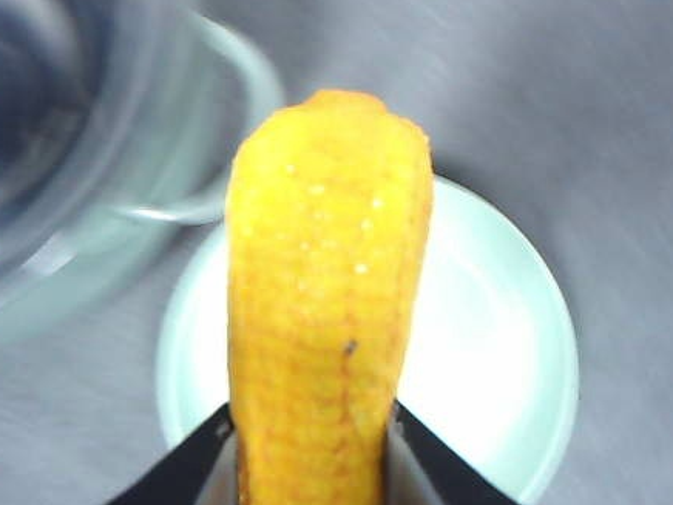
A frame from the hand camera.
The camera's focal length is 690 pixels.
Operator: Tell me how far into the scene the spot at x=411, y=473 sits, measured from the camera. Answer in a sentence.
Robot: The distance between the lens and the spot at x=411, y=473 is 10.2 cm.
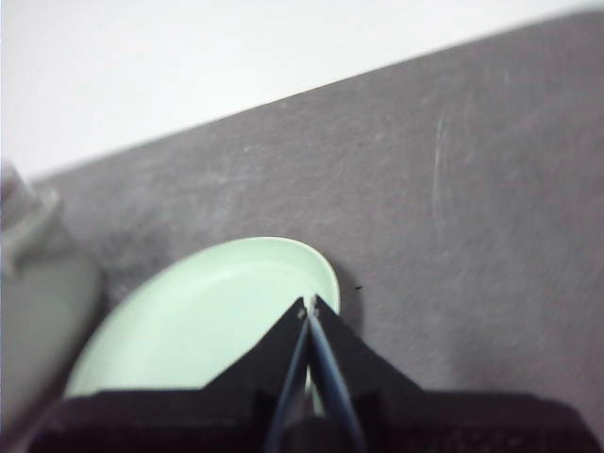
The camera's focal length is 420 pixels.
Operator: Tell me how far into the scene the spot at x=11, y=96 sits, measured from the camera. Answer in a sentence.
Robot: The distance between the lens and the spot at x=11, y=96 is 84.2 cm.
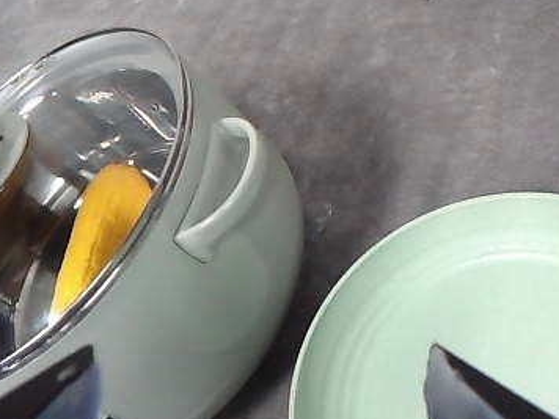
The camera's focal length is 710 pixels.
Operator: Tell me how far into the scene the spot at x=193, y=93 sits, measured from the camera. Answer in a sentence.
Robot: The distance between the lens and the spot at x=193, y=93 is 37.2 cm.
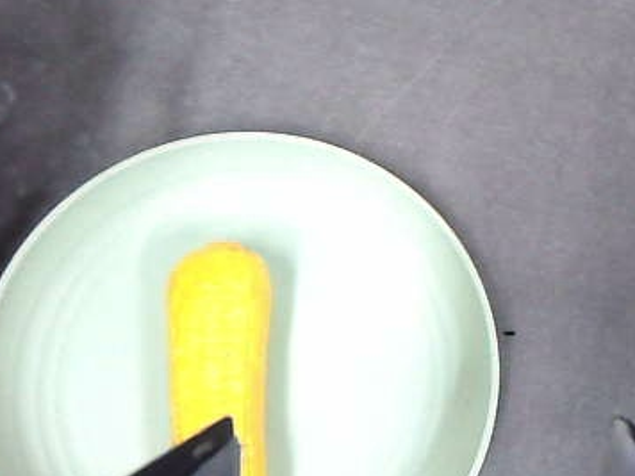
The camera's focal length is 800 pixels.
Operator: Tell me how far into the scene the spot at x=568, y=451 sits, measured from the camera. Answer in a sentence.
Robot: The distance between the lens and the spot at x=568, y=451 is 33.2 cm.
